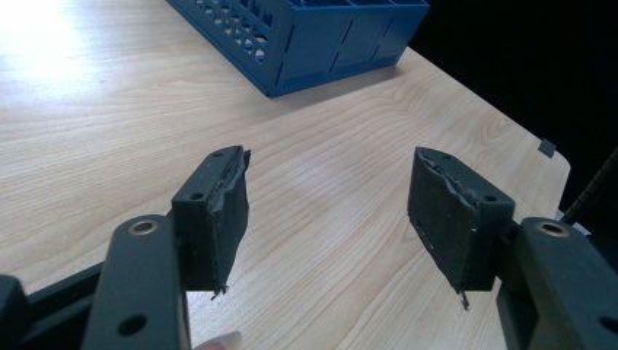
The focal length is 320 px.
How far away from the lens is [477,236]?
7.7 centimetres

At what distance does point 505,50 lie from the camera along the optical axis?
2.052 feet

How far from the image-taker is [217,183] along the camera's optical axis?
0.085m

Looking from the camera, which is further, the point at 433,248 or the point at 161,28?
the point at 161,28

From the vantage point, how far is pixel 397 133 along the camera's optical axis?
0.345 m

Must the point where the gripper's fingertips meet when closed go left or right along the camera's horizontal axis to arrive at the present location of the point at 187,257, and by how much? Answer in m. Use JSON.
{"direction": "left", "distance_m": 0.036}

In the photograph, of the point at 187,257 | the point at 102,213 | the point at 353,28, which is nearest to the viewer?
the point at 187,257

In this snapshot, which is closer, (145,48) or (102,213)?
(102,213)

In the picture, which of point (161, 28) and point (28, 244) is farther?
point (161, 28)

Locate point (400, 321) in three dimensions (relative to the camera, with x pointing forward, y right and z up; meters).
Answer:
(0.201, 0.058, -0.093)

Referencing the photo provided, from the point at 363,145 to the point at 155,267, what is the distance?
26.7cm

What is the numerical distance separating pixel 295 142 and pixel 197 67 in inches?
4.94

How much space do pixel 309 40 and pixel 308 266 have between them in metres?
0.202

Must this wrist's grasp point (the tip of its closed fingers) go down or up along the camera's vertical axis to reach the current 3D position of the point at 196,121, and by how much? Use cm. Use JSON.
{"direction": "up", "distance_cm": 3.9}

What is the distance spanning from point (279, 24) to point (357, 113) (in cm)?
12.5

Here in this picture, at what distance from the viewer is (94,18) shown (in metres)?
0.305

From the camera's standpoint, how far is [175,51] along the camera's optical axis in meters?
0.313

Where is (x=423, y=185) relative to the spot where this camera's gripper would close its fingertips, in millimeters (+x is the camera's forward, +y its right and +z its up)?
(-9, 31, -8)

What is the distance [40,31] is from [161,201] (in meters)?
0.206

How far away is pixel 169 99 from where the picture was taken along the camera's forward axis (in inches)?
10.47

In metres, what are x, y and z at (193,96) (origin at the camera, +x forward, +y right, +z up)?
(0.278, -0.102, 0.069)

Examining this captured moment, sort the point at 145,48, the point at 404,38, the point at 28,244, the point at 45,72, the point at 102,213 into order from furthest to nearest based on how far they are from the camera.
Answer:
the point at 404,38 → the point at 145,48 → the point at 45,72 → the point at 102,213 → the point at 28,244

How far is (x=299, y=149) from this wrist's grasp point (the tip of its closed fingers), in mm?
171

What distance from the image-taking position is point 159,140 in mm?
234

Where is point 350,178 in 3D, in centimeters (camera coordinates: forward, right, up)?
(27.3, 3.6, -0.3)

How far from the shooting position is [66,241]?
169 millimetres

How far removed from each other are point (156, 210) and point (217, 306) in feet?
0.236
